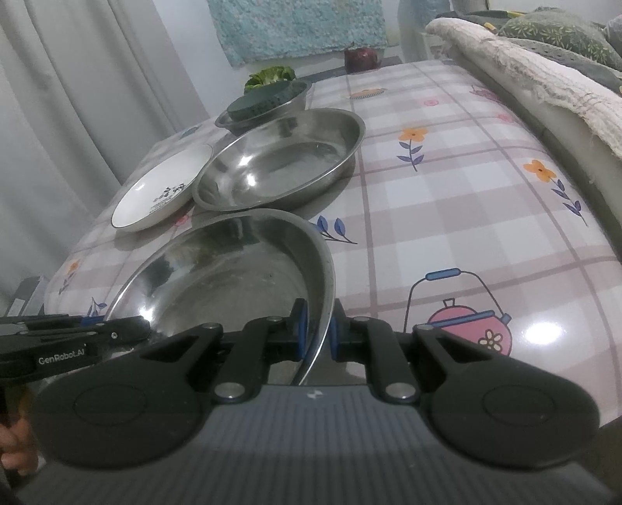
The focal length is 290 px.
| depth to the dark green bowl at pixel (264, 103) | 0.388 m |
| Euclidean distance the dark green bowl at pixel (264, 103) to pixel (217, 233) | 0.261 m |
| the white printed plate at pixel (163, 194) z-depth | 0.394 m |
| camera-to-pixel (115, 144) distance | 1.283 m |
| range to the wide steel bowl at pixel (233, 280) | 0.199 m |
| distance from camera to pixel (556, 305) | 0.125 m |
